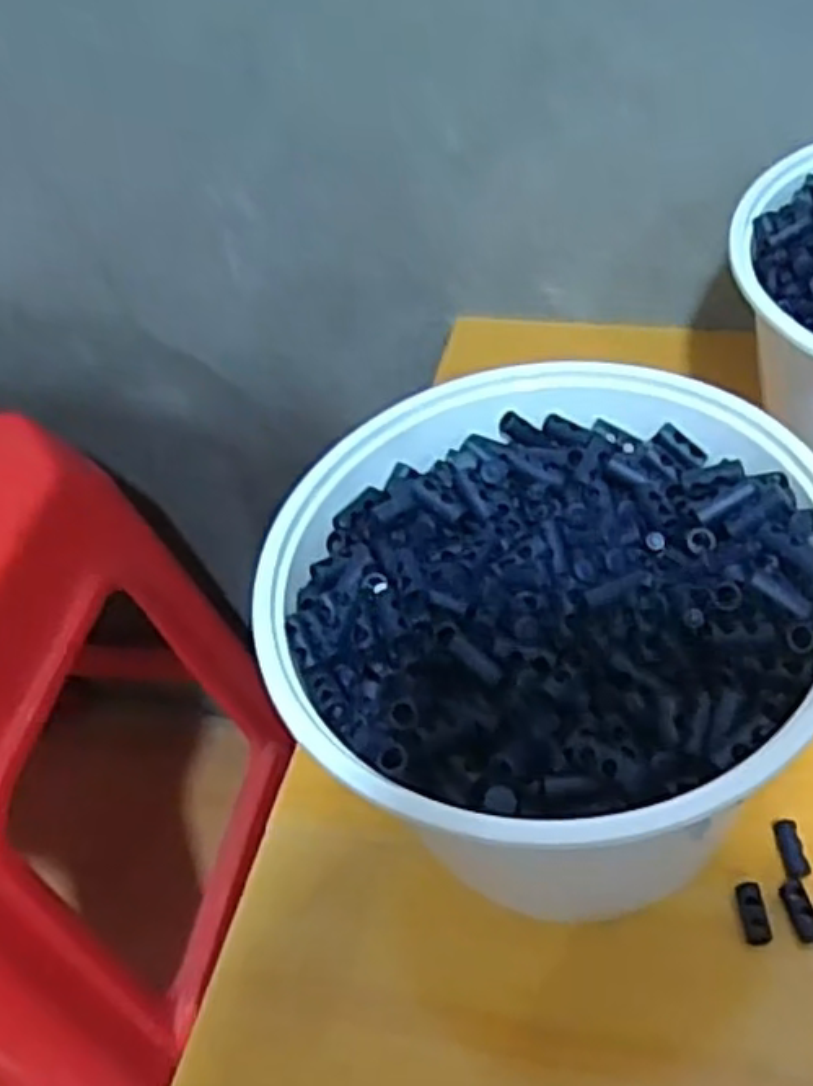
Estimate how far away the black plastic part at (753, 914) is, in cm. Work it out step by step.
Edges: (744, 881), (760, 946)
Actual span: about 2.2 cm
Apparent span = sqrt((760 - 744)^2 + (946 - 881)^2) = 67 px
Focal length: about 1030 px
Depth = focal length * actual span / apparent span = 1030 * 2.2 / 67 = 33.8 cm
